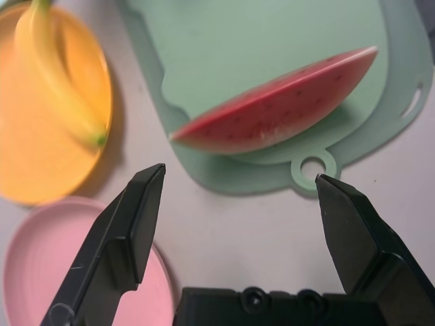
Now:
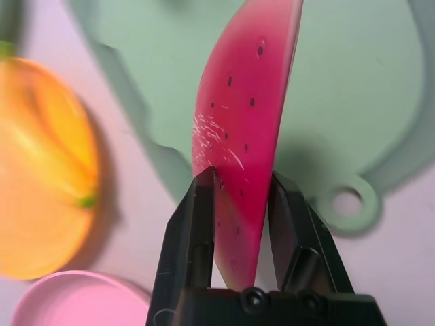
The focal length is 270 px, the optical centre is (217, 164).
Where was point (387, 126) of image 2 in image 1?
[355, 114]
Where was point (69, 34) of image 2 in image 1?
out of view
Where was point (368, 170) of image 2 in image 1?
[334, 146]
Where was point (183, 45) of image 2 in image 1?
[204, 23]
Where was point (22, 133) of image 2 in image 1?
[49, 74]
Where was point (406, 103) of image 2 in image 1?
[372, 98]
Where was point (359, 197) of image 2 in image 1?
[324, 167]
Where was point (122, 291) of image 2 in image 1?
hidden
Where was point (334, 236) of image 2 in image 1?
[300, 197]
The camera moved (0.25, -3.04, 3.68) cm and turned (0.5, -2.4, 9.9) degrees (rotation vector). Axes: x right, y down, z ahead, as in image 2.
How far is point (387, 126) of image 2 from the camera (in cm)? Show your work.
Same point in image 1: (355, 114)
Lens distortion: small
With the camera's turn undone = (355, 114) rotated by (-0.5, 2.4, -9.9) degrees = (358, 91)
Shift in y = 91 - 126 = -35 px
Pixels from centre = 91 - 164 = -73 px
Depth = (focal length * move down - pixels from centre * move ahead) / shift = (270 * (-3.04) - (-73) * 3.68) / (-35) = (-820.8 - (-268.64)) / (-35) = -552.16 / (-35) = 15.8 cm
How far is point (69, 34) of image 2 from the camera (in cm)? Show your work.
Same point in image 1: out of view, so can't triangulate
Depth by eye ≈ 24.4 cm
